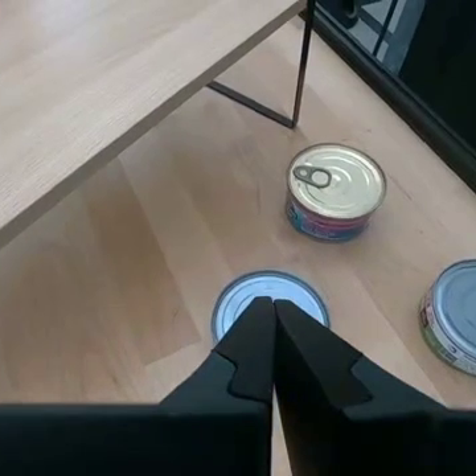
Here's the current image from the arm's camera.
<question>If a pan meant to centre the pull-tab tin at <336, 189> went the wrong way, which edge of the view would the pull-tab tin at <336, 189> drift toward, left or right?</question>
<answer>Right</answer>
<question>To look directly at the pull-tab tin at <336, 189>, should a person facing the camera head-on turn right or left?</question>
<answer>Left</answer>
